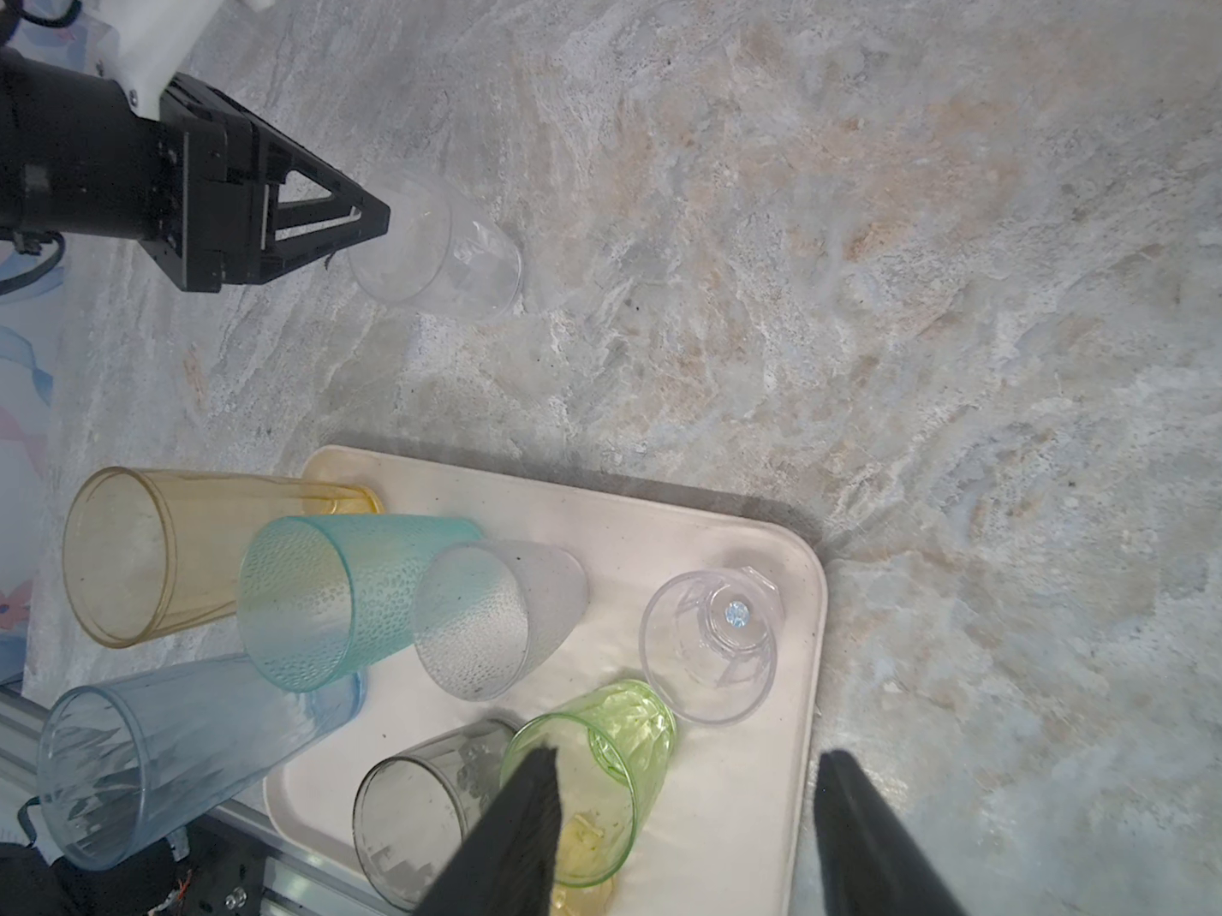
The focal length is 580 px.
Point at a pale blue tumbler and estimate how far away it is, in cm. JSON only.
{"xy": [157, 740], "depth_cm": 29.1}
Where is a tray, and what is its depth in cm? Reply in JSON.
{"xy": [706, 879], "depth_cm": 33.2}
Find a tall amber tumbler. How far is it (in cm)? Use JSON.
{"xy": [157, 530], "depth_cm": 28.3}
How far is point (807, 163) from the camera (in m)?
0.33
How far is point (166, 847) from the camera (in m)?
0.45
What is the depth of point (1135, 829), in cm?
26.9
